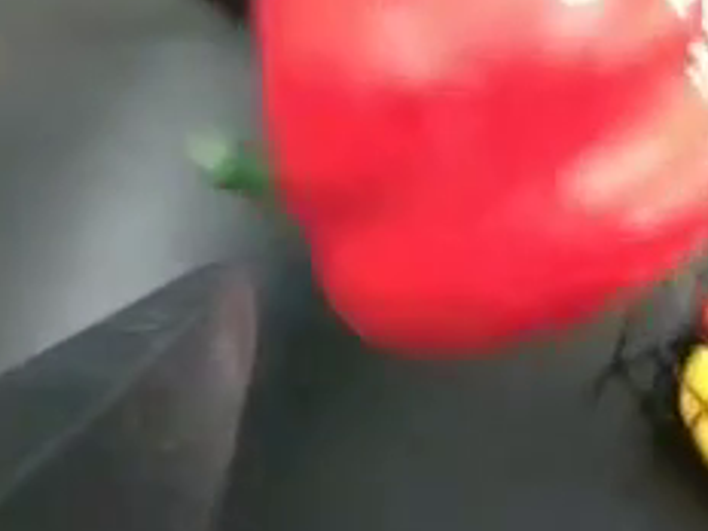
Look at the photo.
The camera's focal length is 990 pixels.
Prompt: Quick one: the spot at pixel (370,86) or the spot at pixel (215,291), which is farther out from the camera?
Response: The spot at pixel (370,86).

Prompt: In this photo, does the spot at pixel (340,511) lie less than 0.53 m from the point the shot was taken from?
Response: Yes.

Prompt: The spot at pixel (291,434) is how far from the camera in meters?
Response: ~0.421 m.

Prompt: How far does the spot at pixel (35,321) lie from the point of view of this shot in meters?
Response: ~0.428 m.

